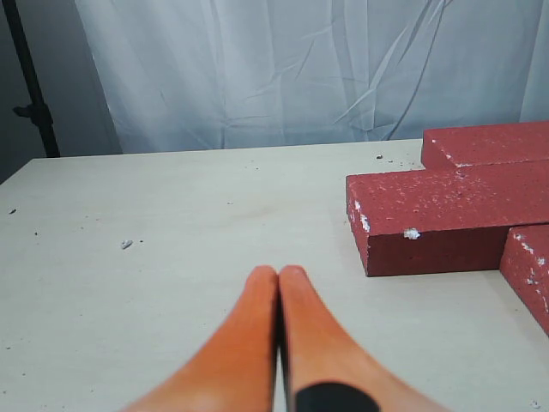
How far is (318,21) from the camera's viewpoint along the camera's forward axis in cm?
67.3

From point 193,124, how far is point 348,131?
282 millimetres

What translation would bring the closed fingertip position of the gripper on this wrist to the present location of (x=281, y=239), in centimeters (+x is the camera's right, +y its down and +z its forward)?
(0.8, 2.7, 35.0)

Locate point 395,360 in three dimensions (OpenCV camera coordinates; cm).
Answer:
(9.4, 13.3, 32.6)

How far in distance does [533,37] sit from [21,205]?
2.631 feet

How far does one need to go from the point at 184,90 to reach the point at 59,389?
1.727 ft

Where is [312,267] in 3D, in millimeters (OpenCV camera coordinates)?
(40, 81, 426)

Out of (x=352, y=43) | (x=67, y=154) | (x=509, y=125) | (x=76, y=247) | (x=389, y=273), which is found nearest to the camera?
(x=389, y=273)

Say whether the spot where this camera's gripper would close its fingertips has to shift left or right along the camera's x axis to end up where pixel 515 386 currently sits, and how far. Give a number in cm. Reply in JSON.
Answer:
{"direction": "right", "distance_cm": 16.9}

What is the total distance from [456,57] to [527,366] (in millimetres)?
525

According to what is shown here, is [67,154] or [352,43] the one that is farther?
[67,154]

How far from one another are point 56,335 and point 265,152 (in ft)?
1.330

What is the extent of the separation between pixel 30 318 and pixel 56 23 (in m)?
0.518

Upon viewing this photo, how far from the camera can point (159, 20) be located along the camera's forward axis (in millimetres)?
682

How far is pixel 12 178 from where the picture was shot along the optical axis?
66.0 centimetres

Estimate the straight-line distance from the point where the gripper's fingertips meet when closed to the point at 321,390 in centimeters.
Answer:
5.8

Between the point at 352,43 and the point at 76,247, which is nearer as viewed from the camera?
the point at 76,247

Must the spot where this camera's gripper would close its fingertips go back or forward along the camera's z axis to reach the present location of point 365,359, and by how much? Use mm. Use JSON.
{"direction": "back", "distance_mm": 47}

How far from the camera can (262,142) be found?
776 millimetres

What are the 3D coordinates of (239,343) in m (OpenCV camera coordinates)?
(-0.006, 0.029, 0.078)

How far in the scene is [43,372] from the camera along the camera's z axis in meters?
0.338

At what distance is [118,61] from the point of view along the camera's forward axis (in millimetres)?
720

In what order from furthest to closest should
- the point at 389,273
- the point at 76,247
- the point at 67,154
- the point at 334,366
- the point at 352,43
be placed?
the point at 67,154
the point at 352,43
the point at 76,247
the point at 389,273
the point at 334,366

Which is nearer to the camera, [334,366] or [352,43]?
[334,366]

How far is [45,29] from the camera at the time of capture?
0.711 meters

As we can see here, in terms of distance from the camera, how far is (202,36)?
690 mm

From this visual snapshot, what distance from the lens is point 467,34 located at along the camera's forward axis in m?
0.677
